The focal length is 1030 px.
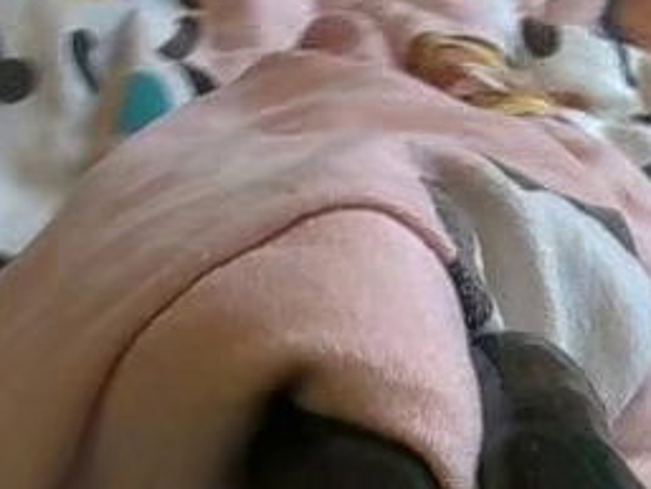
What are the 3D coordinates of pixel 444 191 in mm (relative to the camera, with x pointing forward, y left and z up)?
(113, -13, 6)

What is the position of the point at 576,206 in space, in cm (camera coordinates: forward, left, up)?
(13.7, -3.4, 0.5)

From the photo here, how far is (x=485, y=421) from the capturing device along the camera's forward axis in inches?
2.90

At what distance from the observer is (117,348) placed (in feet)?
0.287

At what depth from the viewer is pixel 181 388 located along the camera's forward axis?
3.03 inches

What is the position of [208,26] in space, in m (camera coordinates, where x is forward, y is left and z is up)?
(0.417, 0.047, 0.086)

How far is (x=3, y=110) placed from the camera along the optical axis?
1.279ft

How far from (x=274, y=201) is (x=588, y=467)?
43 millimetres

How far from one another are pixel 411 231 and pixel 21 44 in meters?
0.337

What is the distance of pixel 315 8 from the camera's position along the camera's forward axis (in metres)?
0.432

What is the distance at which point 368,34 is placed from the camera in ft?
1.074

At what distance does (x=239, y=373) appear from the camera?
7.4cm

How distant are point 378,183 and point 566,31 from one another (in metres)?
0.341

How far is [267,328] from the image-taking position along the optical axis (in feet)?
0.243

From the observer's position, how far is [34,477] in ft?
0.312

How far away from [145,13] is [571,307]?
31.8 centimetres

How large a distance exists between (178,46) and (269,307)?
13.60 inches
